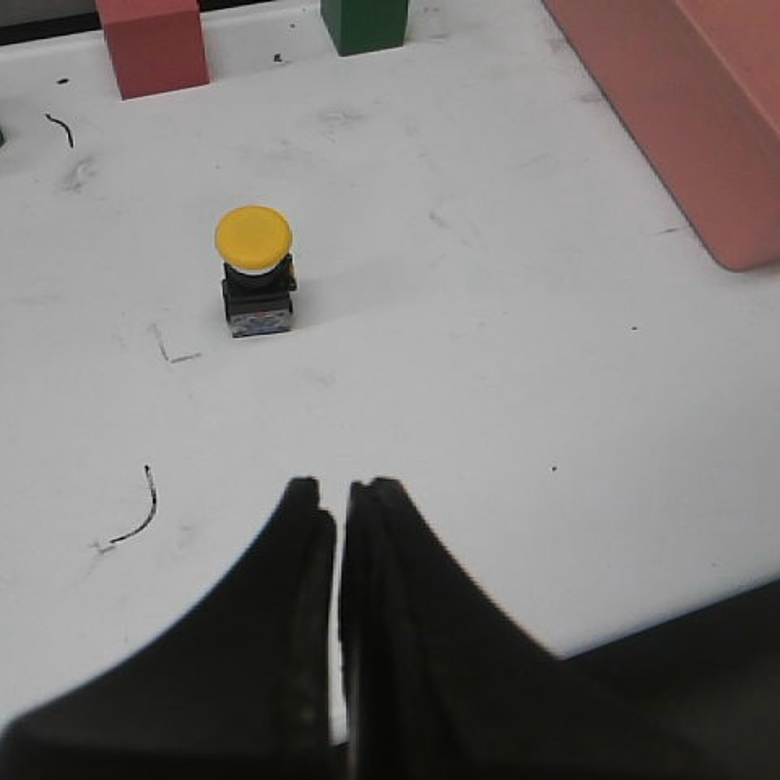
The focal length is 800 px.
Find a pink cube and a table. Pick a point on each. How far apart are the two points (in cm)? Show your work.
Pink cube: pixel (155, 44), depth ~ 49.9 cm
Table: pixel (514, 405), depth ~ 43.6 cm
Difference across the image ~ 30.5 cm
Depth difference = 49.9 - 43.6 = 6.3 cm
Total distance = sqrt(difference across the image**2 + depth difference**2) = sqrt(30.5**2 + 6.3**2) = 31.1 cm
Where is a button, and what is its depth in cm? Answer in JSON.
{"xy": [257, 267], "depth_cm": 38.7}
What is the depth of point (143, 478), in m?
0.401
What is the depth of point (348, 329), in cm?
45.3
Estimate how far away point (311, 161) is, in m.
0.514
